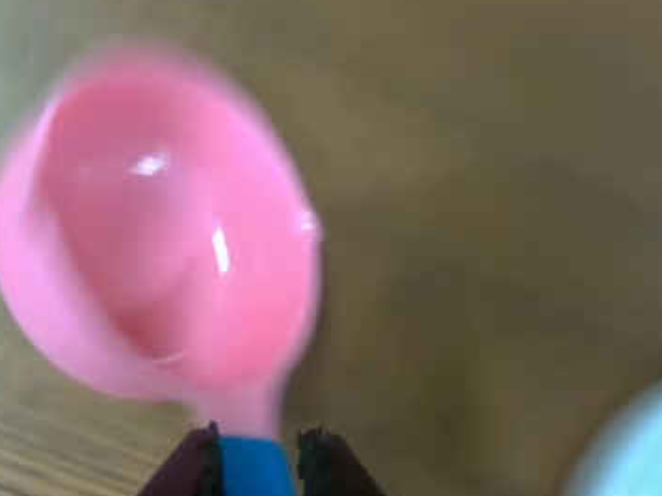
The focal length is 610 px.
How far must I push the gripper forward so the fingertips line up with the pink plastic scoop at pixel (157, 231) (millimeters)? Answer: 70 mm forward.
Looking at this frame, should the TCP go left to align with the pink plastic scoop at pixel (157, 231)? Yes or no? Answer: Yes.
